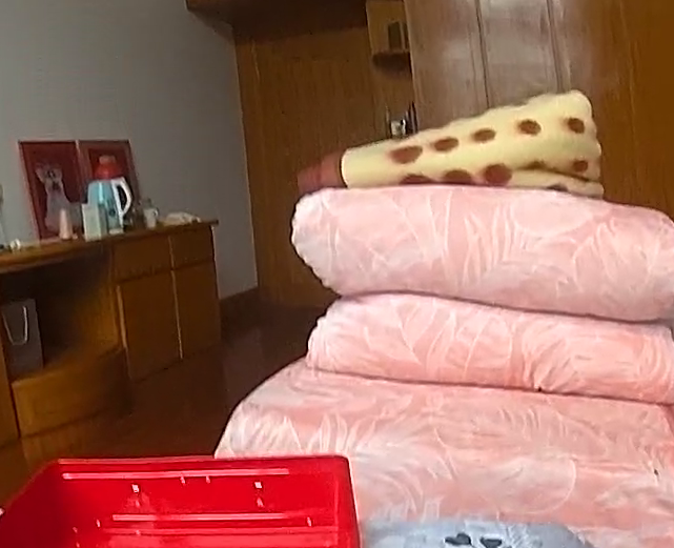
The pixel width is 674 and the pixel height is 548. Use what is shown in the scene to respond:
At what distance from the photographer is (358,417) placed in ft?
3.02

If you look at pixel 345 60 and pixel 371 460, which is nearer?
pixel 371 460

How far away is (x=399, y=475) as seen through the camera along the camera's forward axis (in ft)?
2.67

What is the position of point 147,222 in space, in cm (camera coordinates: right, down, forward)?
(-80.2, -24.0, 272.1)

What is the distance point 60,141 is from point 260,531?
269.0 cm

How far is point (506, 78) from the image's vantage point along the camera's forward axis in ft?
10.78

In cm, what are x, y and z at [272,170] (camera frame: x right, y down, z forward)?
(-41.3, -70.6, 436.8)

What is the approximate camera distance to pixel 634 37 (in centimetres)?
302.3

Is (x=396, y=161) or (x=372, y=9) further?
(x=372, y=9)

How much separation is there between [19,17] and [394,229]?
2.36m

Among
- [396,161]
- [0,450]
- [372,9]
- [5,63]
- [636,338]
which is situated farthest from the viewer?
[372,9]

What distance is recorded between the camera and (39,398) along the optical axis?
1.92 meters

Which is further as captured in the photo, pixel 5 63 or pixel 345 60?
pixel 345 60

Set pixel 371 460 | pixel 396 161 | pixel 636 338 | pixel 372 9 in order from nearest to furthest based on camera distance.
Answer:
pixel 371 460, pixel 636 338, pixel 396 161, pixel 372 9

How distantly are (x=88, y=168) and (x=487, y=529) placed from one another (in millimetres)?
2847

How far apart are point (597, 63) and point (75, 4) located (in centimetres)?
261.1

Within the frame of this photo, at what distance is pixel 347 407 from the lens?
0.95m

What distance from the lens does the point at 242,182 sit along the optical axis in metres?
4.39

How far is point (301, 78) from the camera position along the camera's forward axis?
4.21m

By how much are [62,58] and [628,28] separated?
280.8cm

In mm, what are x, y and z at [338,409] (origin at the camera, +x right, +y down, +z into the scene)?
(3, 199, 942)

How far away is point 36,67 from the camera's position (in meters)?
2.61

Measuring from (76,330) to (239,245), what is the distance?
78.50 inches
